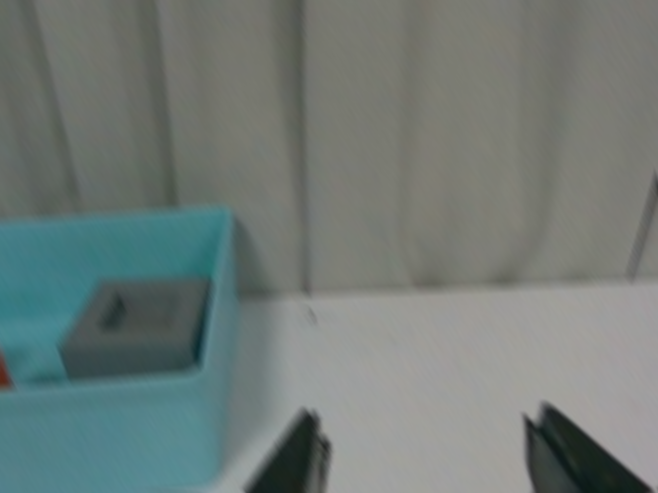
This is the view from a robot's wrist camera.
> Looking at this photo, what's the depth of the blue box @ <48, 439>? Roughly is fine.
about 15 inches
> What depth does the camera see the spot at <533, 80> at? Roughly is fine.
about 21 inches
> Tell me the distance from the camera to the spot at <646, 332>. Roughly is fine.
about 22 inches
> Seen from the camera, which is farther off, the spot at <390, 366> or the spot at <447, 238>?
the spot at <447, 238>
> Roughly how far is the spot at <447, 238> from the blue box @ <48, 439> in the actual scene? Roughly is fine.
about 15 inches
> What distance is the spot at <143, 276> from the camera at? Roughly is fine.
about 23 inches
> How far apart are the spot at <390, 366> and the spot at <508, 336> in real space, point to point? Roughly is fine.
about 5 inches
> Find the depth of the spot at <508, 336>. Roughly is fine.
about 22 inches
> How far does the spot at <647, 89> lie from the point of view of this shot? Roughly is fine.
about 20 inches
